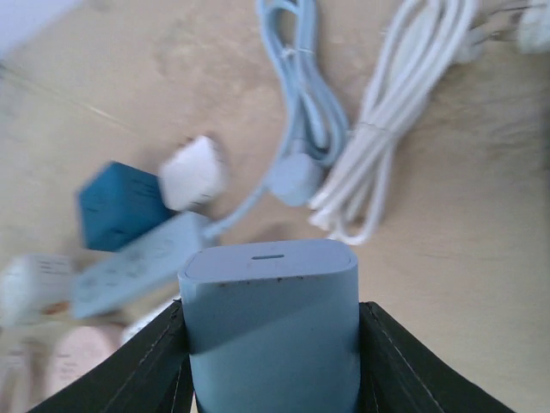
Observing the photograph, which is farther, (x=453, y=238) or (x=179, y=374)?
(x=453, y=238)

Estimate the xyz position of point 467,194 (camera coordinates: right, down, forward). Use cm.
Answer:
(11.8, -0.7, 20.5)

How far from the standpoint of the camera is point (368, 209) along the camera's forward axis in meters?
0.232

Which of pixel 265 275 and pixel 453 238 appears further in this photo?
pixel 453 238

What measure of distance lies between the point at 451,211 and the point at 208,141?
0.668 feet

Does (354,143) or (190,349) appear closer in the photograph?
(190,349)

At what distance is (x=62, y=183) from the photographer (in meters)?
0.444

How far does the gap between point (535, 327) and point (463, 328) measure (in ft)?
0.111

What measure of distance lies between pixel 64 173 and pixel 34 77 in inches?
9.56

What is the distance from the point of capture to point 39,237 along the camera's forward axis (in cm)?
44.3

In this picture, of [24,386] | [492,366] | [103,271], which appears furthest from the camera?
[24,386]

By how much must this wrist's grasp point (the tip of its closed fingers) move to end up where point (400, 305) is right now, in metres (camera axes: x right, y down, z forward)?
(0.078, 0.030, 0.115)

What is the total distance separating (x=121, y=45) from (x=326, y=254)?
1.572 feet

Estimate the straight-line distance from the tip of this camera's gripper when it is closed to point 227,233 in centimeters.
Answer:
19.9

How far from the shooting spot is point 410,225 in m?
0.218

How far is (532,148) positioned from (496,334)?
0.356 ft

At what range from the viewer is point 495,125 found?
20.6cm

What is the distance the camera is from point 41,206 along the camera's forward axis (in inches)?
17.99

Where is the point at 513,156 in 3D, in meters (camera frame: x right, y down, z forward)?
(0.142, -0.029, 0.198)

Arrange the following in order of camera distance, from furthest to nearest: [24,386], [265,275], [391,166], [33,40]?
[33,40] → [24,386] → [391,166] → [265,275]

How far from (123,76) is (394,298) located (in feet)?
1.348

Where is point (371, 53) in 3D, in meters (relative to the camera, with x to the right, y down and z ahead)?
(0.075, -0.117, 0.259)

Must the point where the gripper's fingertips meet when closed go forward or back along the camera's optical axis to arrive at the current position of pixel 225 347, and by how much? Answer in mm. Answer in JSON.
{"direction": "back", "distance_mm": 19}

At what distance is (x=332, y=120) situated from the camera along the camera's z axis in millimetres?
238

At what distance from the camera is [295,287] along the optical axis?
75 millimetres

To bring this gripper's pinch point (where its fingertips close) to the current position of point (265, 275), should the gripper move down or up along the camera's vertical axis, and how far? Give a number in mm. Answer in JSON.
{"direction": "up", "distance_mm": 17}

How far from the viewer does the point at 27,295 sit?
32.5 cm
